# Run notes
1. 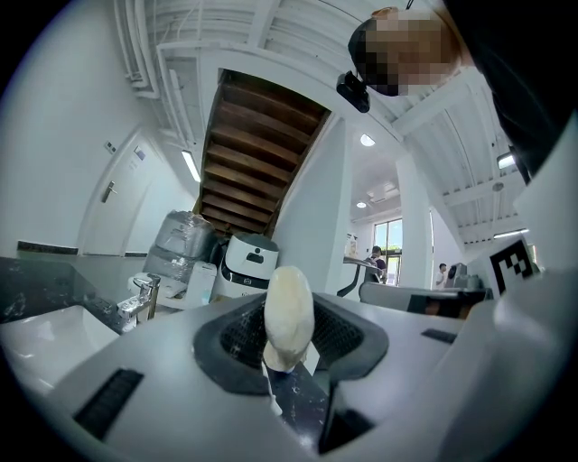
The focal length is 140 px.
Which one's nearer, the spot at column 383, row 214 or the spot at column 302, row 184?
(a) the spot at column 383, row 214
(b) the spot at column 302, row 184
(b)
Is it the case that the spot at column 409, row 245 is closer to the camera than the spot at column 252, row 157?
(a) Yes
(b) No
(a)
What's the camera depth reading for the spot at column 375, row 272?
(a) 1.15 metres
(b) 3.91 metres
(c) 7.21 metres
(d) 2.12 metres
(a)
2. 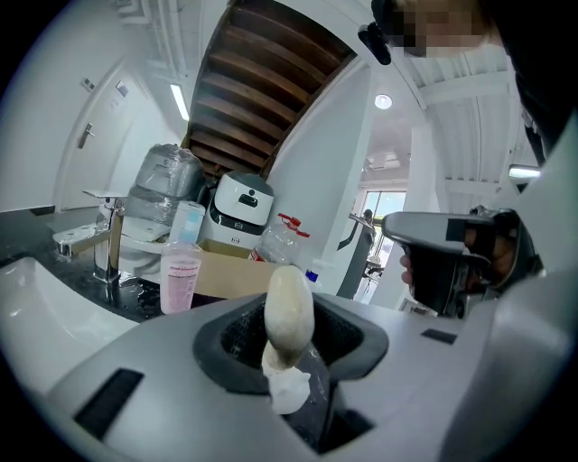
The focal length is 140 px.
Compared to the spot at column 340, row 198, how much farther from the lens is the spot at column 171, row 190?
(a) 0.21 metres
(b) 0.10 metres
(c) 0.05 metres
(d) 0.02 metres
(a)
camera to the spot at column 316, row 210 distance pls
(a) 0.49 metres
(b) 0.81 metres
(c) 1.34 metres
(b)
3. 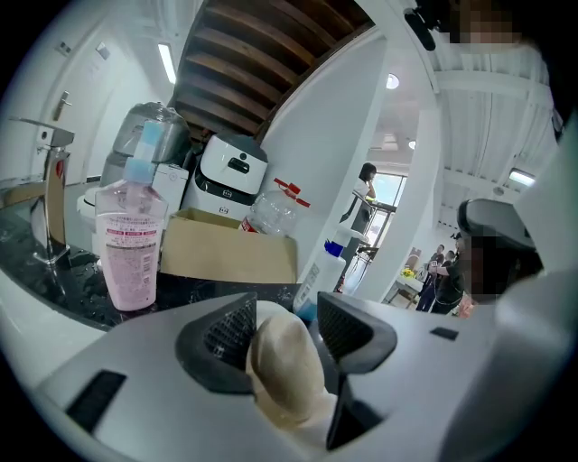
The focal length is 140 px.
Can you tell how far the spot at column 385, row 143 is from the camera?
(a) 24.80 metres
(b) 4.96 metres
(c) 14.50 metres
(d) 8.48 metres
(b)
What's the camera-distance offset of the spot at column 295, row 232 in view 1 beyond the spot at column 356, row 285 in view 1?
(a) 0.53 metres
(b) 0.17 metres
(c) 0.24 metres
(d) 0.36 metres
(d)
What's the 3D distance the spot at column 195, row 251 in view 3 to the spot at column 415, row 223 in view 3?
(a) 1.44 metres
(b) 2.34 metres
(a)
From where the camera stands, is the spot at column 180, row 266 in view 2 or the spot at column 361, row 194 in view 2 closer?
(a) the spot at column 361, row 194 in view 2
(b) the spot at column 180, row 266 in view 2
(b)
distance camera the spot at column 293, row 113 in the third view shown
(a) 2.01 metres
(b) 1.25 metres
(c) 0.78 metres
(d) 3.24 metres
(b)
